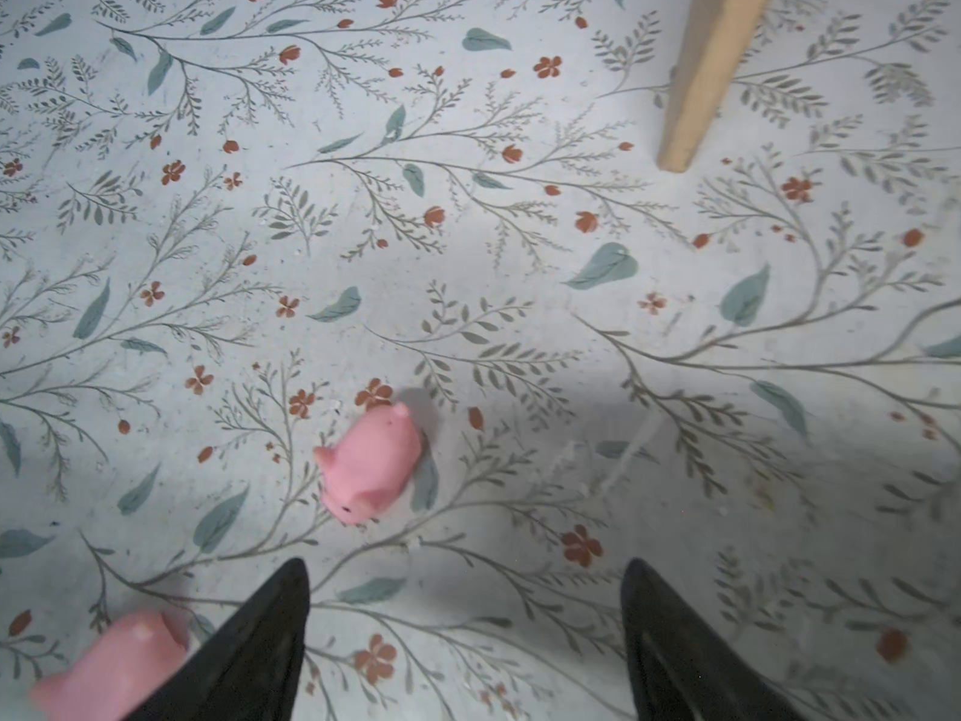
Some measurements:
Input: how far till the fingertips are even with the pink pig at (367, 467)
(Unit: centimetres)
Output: approx. 5.7 centimetres
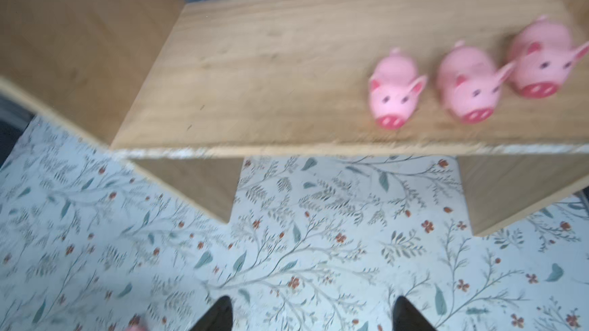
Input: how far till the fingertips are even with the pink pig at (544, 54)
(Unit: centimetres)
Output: approx. 8.9 centimetres
